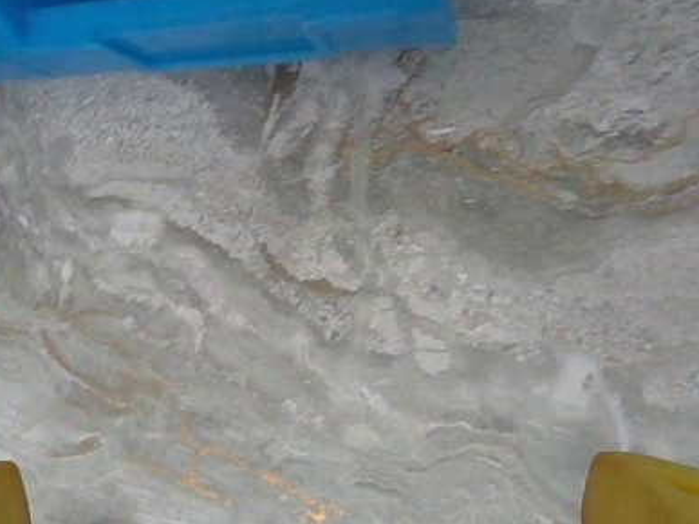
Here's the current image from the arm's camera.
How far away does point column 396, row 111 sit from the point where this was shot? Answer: About 9.8 inches.
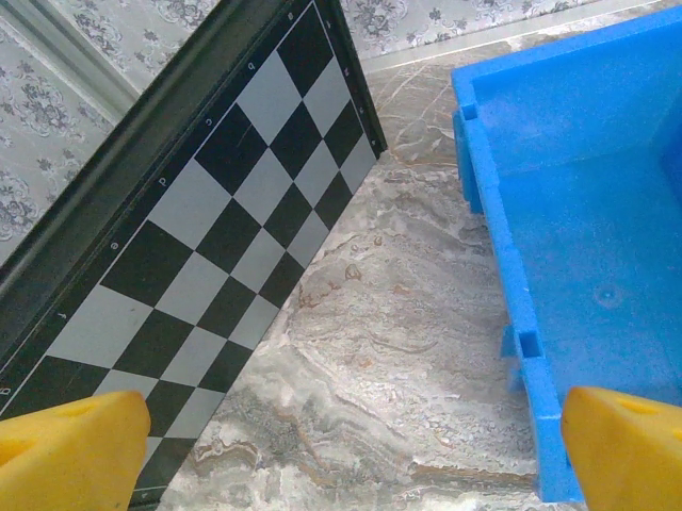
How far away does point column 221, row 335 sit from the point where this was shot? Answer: About 11.8 inches.
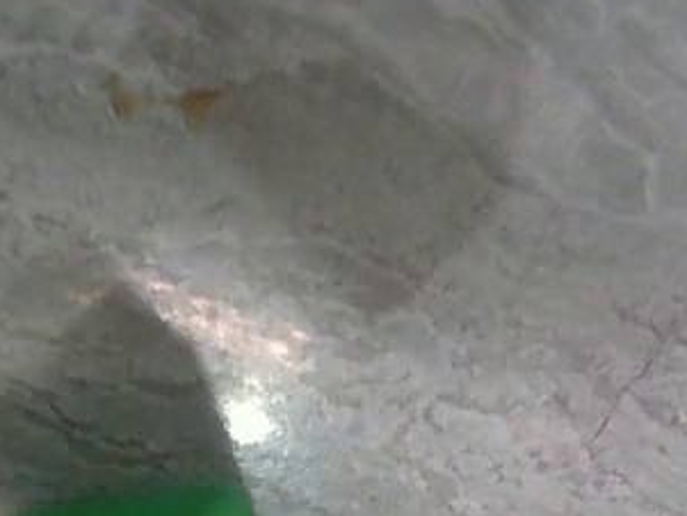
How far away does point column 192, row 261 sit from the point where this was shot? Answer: About 3.9 inches.
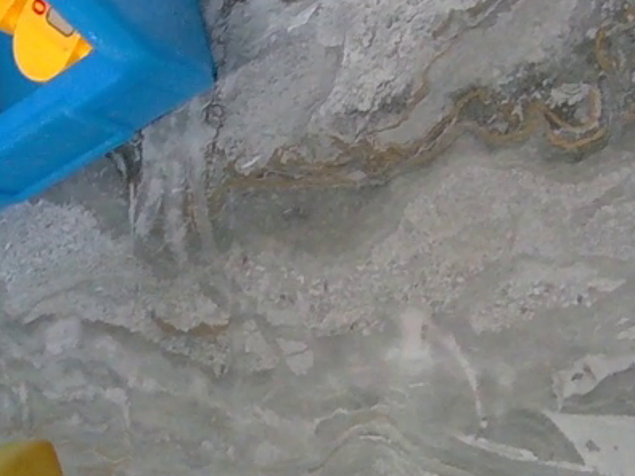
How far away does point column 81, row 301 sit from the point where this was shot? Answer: About 11.4 inches.
